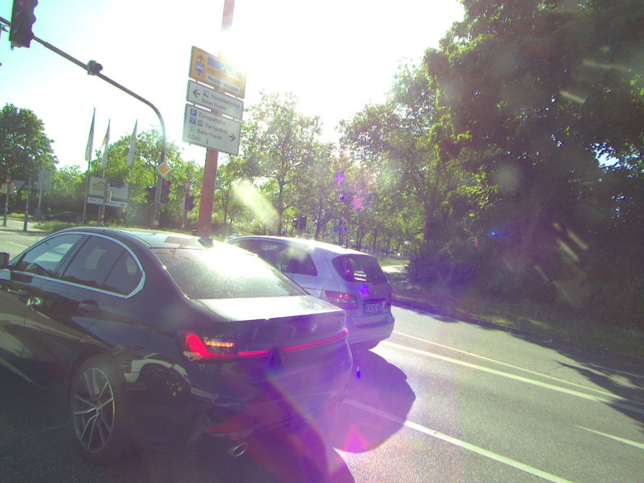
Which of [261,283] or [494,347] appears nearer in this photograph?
[261,283]

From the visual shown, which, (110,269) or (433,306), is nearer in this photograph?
(110,269)

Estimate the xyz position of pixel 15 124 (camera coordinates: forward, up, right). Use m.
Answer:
(55.99, 15.03, -40.83)

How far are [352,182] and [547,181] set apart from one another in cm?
2257

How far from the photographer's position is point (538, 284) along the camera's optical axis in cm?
1308

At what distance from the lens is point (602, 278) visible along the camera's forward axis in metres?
11.7

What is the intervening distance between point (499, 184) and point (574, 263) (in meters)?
3.92

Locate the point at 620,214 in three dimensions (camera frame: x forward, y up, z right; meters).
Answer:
(14.76, 1.00, 11.56)

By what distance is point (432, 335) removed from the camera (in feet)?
27.8

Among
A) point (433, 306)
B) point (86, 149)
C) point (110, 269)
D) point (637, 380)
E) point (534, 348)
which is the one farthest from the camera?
point (86, 149)

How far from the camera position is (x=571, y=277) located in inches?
500

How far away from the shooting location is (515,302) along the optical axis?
1317 centimetres

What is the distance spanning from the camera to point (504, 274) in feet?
45.8

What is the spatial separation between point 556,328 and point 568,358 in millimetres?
2783

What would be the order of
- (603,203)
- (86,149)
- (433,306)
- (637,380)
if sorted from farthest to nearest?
1. (86,149)
2. (603,203)
3. (433,306)
4. (637,380)

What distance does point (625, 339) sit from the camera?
9.82m

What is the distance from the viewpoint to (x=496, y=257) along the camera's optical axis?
15.4 metres

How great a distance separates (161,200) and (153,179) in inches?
1270

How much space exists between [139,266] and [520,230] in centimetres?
1574

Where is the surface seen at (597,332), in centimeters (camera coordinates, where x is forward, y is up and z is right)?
(1037, -239, 753)

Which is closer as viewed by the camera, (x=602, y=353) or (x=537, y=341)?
(x=602, y=353)

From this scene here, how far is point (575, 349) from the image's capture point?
358 inches

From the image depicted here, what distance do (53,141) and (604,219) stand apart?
69.8m
